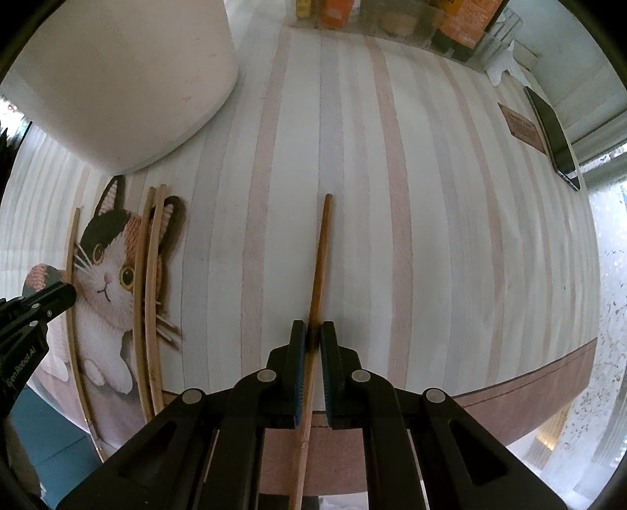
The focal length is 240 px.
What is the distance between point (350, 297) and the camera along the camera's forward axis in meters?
0.168

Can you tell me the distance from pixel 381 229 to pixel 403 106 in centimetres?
13.3

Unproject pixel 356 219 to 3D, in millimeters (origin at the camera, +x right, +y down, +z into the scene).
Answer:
(33, -35, 174)

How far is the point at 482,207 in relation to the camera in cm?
17.3

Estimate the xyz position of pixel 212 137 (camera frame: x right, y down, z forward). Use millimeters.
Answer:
(-89, -116, 183)

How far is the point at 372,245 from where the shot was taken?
0.563 feet

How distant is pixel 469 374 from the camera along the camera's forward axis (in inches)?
6.31

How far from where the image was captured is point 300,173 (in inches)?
7.00

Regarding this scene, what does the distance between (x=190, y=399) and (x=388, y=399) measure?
0.060 metres

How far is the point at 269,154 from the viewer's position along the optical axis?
18.0 cm

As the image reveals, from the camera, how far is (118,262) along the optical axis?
171mm

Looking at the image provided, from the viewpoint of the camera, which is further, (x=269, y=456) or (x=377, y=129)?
(x=377, y=129)

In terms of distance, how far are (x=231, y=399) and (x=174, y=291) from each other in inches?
5.61

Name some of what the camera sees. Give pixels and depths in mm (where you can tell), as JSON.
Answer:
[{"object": "darker chopstick", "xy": [318, 259]}, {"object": "pale chopstick", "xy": [72, 255]}, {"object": "paired chopsticks", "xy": [151, 283], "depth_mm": 165}, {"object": "dark phone", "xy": [553, 133]}, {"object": "white container", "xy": [117, 79]}, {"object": "placemat", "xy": [430, 235], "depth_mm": 172}]

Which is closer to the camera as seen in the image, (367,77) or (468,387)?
(468,387)

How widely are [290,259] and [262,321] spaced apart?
0.049 metres

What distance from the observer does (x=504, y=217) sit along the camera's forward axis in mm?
172
